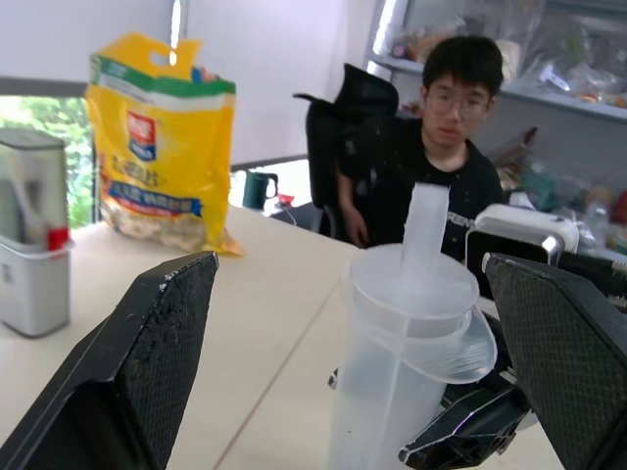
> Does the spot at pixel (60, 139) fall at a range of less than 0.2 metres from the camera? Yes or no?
No.
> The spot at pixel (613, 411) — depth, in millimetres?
The camera is 60 millimetres from the spot at pixel (613, 411).
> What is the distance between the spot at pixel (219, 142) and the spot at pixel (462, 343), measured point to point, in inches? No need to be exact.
approx 18 inches
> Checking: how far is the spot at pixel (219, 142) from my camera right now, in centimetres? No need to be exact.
Close to 52 centimetres.
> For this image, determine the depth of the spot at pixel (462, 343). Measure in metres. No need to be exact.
Around 0.12 metres.
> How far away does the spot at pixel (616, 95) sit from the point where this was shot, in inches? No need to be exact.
The depth is 50 inches.
